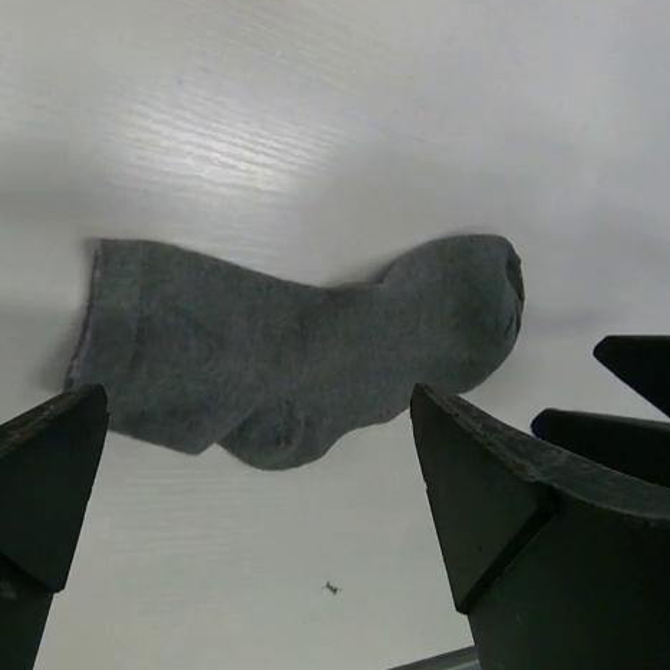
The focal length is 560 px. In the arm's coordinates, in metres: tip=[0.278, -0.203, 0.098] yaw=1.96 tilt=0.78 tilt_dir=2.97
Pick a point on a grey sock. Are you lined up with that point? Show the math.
Grey sock: pixel (210, 350)
Going straight down, the gripper lands at: (162, 326)
Error right in the picture ≈ 0.019 m
Error up in the picture ≈ -0.013 m
Picture right, in the arm's axes = (cos(yaw), sin(yaw)) = (cos(1.96), sin(1.96)) = (-0.379, 0.925)
Picture up, in the arm's axes = (-sin(yaw), cos(yaw)) = (-0.925, -0.379)
Move = error right × picture right + error up × picture up = 0.019 × (-0.379, 0.925) + (-0.013) × (-0.925, -0.379) = (0.005, 0.023) m
New position = tip + move = (0.278, -0.203) + (0.005, 0.023) = (0.283, -0.180) m
Length of the move = √(0.005² + 0.023²) = 0.024 m
Lined up (within 0.02 m)? 0.024 ≥ 0.02, so no
